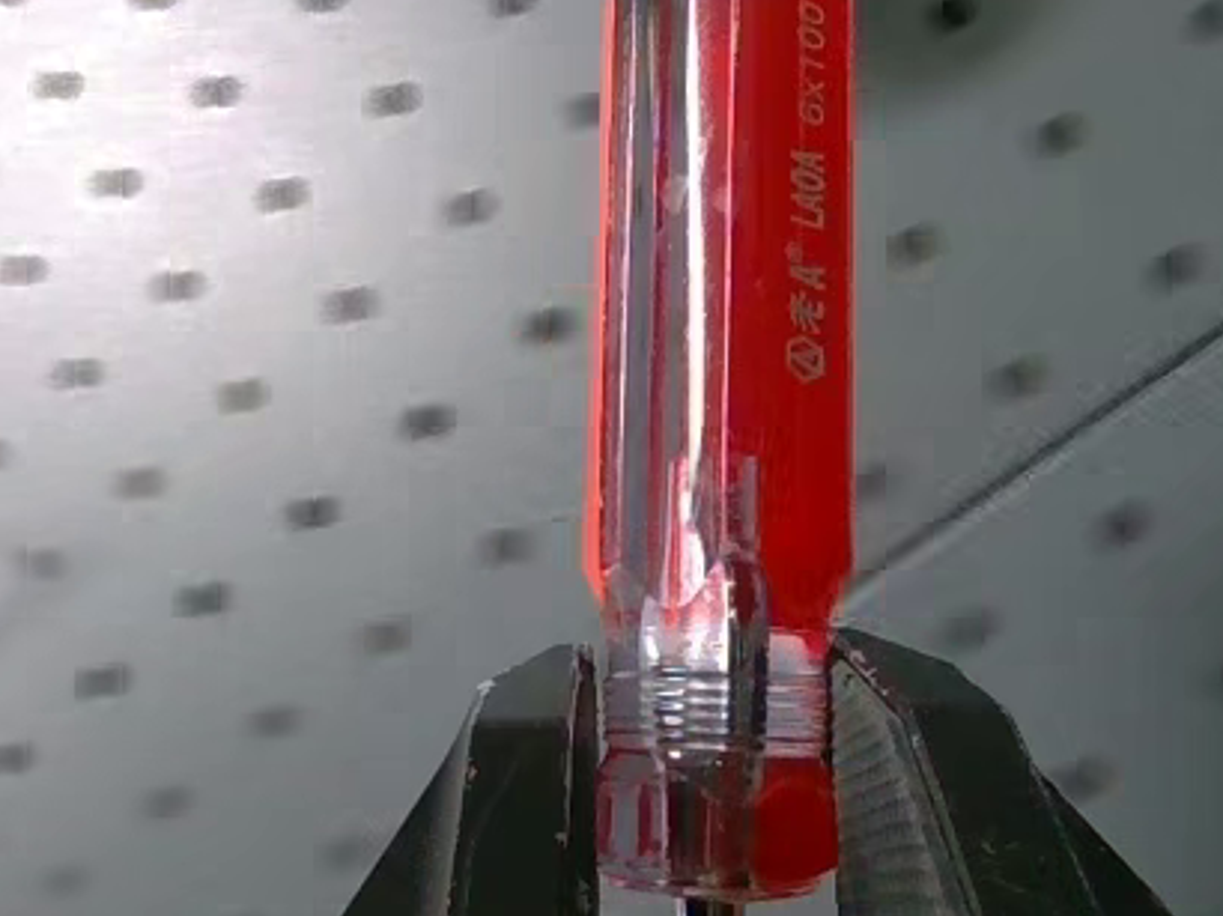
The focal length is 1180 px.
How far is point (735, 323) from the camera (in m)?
0.104
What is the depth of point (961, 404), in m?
0.180
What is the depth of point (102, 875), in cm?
22.4
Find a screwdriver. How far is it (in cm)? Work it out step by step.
Location: (723, 347)
Endpoints: (589, 574), (845, 574)
Size in pixels = 845 - 589 = 256 px
Real size ≈ 2.3 cm
Distance from the camera = focal length × real size / size in pixels = 1180 × 2.3 / 256 = 10.6 cm
